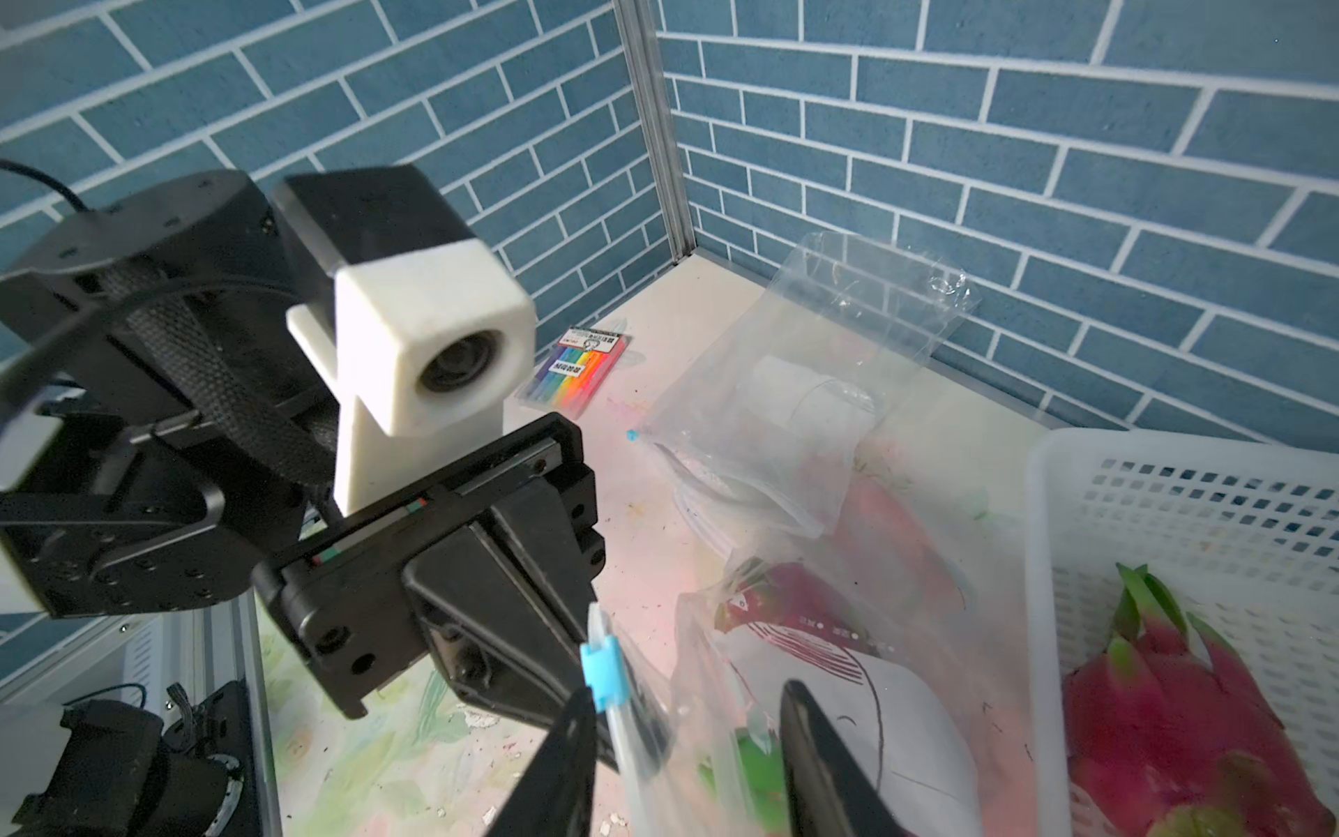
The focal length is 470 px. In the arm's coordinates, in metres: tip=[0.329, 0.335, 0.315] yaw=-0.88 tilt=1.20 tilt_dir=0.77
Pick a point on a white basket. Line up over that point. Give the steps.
White basket: at (1211, 510)
Going straight down, the gripper lands at: (765, 828)
Offset right in the image ~ 0.322 m
Offset up in the image ~ 0.151 m
Image right, in the arm's axes = (cos(yaw), sin(yaw)) = (cos(-0.88), sin(-0.88)) = (0.637, -0.771)
Image up, in the arm's axes = (-sin(yaw), cos(yaw)) = (0.771, 0.637)
Move = offset right * image right + offset up * image up = 0.322 * (0.637, -0.771) + 0.151 * (0.771, 0.637) = (0.322, -0.152) m
Target = tip + move = (0.329, 0.335) + (0.322, -0.152) = (0.651, 0.183) m
Distance to move = sqrt(0.322**2 + (-0.152)**2) = 0.356 m
Lined up to begin with (within 0.02 m)? 0.356 >= 0.02, so no
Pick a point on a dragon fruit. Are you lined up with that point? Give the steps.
Dragon fruit: at (1183, 757)
Going straight down, the gripper lands at: (765, 828)
Offset right in the image ~ 0.207 m
Offset up in the image ~ 0.017 m
Image right, in the arm's axes = (cos(yaw), sin(yaw)) = (cos(-0.88), sin(-0.88)) = (0.637, -0.771)
Image up, in the arm's axes = (-sin(yaw), cos(yaw)) = (0.771, 0.637)
Move = offset right * image right + offset up * image up = 0.207 * (0.637, -0.771) + 0.017 * (0.771, 0.637) = (0.145, -0.149) m
Target = tip + move = (0.329, 0.335) + (0.145, -0.149) = (0.474, 0.186) m
Distance to move = sqrt(0.145**2 + (-0.149)**2) = 0.208 m
Lined up (within 0.02 m)? 0.208 >= 0.02, so no
